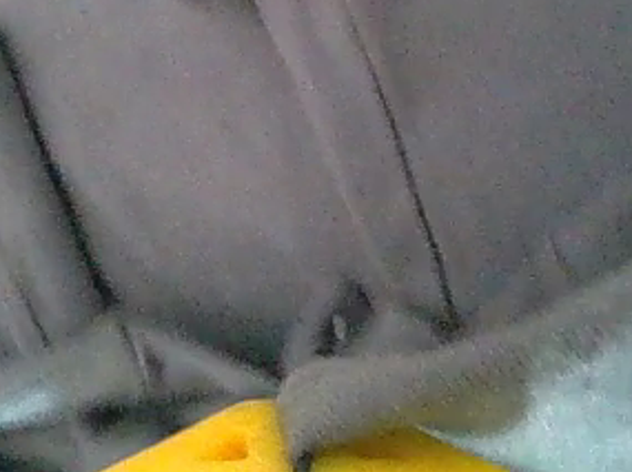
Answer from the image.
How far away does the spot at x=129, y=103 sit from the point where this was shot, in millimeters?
Estimated at 213mm.
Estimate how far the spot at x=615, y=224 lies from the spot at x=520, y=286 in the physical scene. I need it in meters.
Just about 0.021m.
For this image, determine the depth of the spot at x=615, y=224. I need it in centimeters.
Close to 14.1cm.
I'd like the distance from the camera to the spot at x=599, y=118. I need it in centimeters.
Estimated at 14.0cm.
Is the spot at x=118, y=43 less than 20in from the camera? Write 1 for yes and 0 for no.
1
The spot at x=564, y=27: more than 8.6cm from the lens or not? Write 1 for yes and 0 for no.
1
